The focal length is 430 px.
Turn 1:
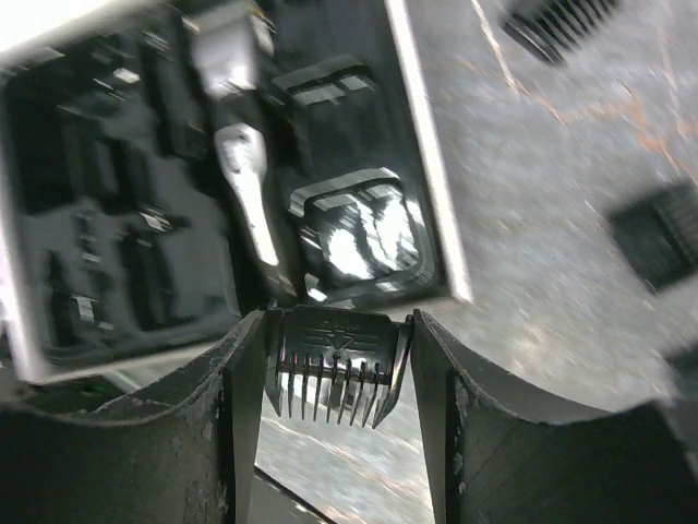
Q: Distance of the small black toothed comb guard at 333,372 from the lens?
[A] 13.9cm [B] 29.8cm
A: A
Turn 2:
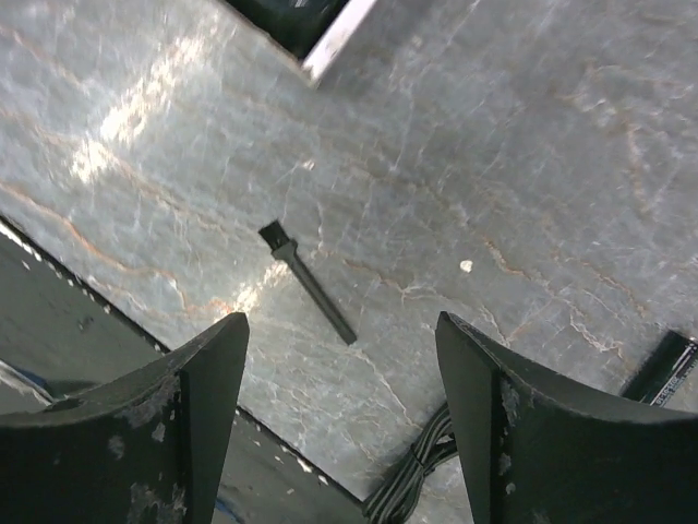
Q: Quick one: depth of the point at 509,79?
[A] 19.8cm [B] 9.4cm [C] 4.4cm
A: A
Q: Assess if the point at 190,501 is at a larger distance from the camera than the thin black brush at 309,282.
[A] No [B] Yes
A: A
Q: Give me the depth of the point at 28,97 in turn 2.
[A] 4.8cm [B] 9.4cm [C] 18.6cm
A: C
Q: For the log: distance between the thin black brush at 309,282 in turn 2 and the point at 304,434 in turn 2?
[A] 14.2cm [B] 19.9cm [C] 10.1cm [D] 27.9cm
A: C
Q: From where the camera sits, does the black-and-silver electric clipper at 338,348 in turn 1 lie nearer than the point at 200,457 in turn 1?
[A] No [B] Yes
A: A
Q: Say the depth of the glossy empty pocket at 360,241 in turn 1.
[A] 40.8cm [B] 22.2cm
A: B
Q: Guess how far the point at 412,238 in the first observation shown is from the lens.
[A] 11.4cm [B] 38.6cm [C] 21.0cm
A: C
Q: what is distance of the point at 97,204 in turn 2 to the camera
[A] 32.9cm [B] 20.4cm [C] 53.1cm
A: B
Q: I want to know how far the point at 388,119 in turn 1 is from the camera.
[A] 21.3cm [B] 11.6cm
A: A
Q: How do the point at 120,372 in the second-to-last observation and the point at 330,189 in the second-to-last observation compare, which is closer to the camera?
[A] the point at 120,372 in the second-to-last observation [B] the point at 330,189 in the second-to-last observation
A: B
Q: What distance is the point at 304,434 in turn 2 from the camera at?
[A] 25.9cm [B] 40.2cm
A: A
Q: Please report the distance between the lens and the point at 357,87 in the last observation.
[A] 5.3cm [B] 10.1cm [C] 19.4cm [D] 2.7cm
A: C
